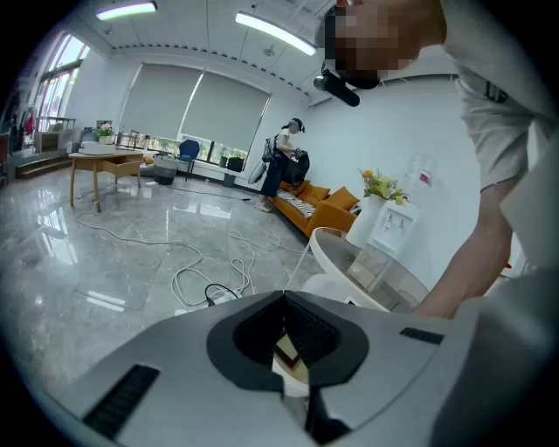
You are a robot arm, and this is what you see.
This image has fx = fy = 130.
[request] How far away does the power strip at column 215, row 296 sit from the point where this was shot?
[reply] 0.54 m
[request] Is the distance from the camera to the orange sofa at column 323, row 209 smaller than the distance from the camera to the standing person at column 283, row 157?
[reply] yes
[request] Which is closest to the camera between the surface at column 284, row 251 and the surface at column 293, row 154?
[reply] the surface at column 284, row 251
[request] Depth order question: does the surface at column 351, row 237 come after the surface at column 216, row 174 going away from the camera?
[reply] no
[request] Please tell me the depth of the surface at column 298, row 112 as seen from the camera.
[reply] 2.78 m
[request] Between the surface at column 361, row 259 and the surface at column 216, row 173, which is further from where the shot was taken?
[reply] the surface at column 216, row 173
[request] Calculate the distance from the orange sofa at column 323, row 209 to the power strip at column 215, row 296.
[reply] 1.10 m
